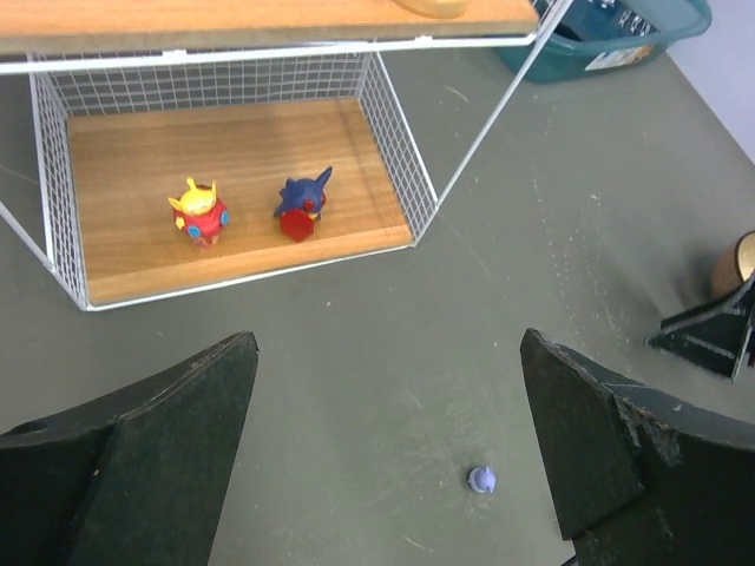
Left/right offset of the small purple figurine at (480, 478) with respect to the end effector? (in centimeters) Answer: right 7.9
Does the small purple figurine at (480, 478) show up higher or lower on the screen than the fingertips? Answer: lower
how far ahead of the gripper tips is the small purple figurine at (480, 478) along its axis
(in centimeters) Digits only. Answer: 4.1
